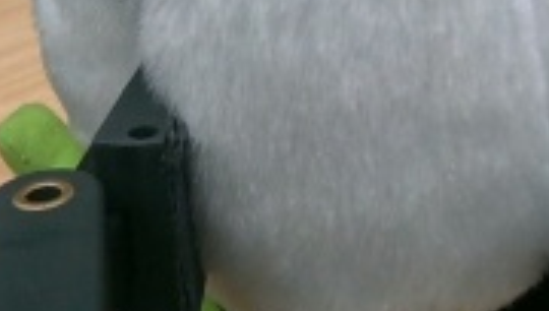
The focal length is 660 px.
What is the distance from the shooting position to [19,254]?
66 mm

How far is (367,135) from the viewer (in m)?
0.076

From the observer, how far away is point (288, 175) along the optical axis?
0.263ft

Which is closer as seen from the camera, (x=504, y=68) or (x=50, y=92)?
(x=504, y=68)

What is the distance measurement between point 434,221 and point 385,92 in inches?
0.66

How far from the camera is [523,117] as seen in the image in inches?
2.89

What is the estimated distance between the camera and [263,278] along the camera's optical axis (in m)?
0.088

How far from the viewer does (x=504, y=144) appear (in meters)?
0.074

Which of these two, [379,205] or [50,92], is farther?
[50,92]

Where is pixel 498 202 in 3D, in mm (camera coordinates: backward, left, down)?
(-77, -27, 6)

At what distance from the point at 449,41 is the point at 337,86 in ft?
0.044

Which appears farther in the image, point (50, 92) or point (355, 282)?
point (50, 92)

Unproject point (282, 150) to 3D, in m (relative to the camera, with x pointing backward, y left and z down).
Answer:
(-0.079, -0.001, -0.001)

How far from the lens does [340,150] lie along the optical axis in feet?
0.253

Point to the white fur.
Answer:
(364, 19)

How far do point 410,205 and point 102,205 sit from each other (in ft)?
0.115

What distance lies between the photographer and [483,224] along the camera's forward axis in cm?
7.8
